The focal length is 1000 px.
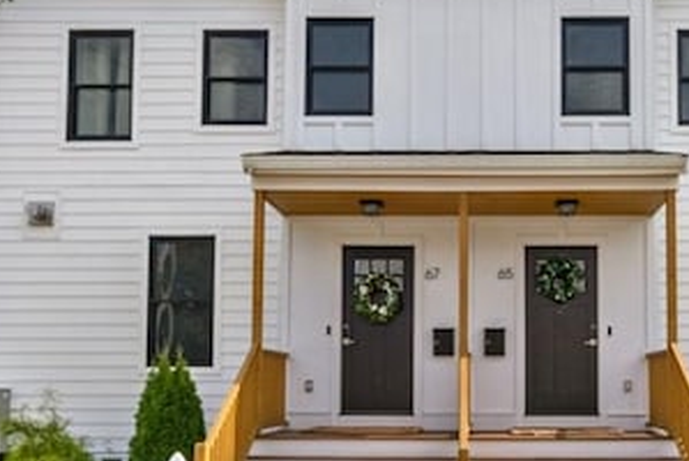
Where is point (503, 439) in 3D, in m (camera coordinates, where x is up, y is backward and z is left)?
(-1.89, -8.94, -1.45)

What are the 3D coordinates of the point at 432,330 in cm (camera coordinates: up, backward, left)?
(-104, -1025, -91)

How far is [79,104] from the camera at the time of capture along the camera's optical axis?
36.0 feet

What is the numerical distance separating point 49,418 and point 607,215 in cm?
613

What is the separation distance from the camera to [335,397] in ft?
33.7

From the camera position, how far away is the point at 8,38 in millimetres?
11066

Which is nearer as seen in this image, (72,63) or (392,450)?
(392,450)

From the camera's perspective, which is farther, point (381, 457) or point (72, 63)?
point (72, 63)

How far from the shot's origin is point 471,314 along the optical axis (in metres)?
10.3

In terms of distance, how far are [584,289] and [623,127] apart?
1712 mm

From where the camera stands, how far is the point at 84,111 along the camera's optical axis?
11.0 m

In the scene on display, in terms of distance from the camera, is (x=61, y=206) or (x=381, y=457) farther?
(x=61, y=206)

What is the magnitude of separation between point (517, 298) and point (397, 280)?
49.7 inches

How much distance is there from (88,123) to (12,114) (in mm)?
796

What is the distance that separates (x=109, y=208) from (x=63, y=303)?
1086 mm

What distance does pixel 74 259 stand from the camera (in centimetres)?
1073

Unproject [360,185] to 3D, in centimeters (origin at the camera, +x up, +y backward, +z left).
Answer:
(41, -911, -16)

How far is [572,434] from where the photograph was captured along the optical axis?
9130 mm

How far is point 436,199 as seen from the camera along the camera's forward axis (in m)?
9.62

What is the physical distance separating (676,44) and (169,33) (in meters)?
5.42

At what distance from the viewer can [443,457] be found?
28.9ft
